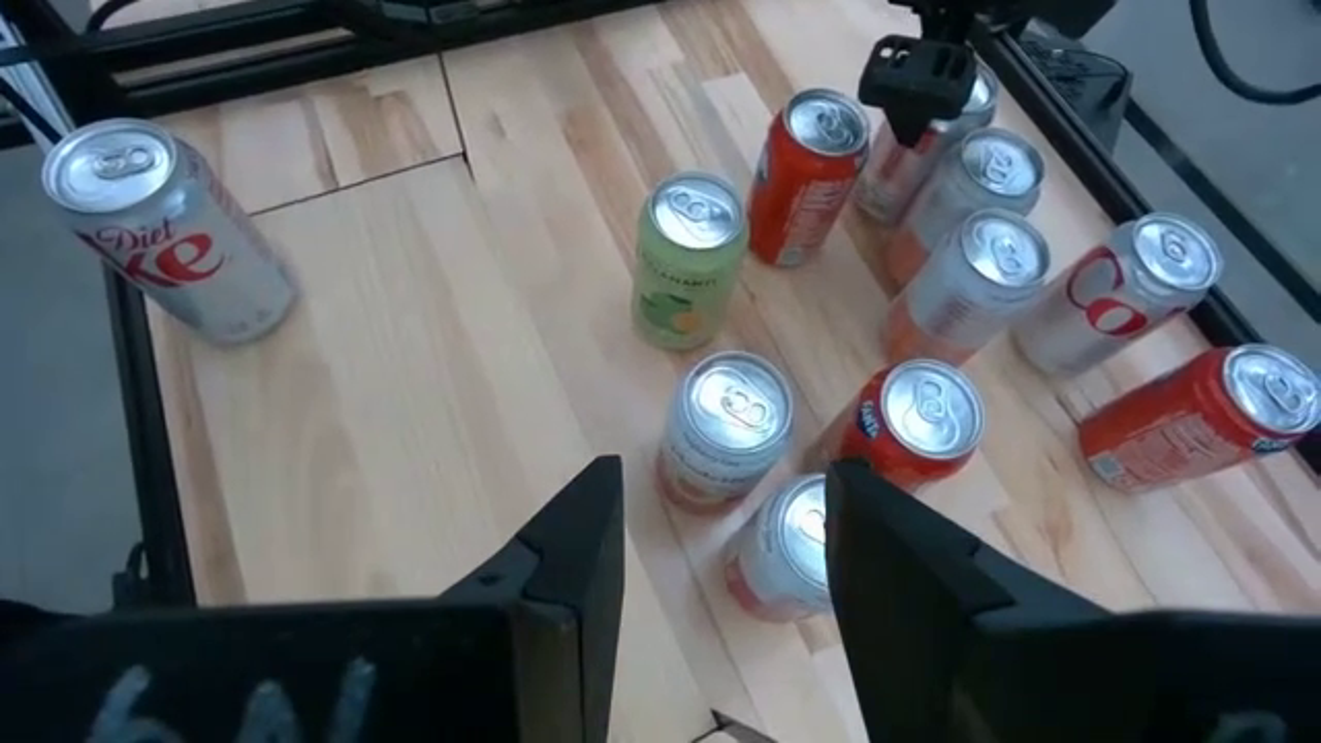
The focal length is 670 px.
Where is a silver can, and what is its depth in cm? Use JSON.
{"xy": [1148, 271], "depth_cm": 38.8}
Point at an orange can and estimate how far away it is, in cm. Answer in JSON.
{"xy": [814, 151], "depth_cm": 39.8}
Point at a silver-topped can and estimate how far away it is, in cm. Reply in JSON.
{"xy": [777, 580], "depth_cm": 32.0}
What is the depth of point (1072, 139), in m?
0.57
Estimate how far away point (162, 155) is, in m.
0.31
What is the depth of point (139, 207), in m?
0.30
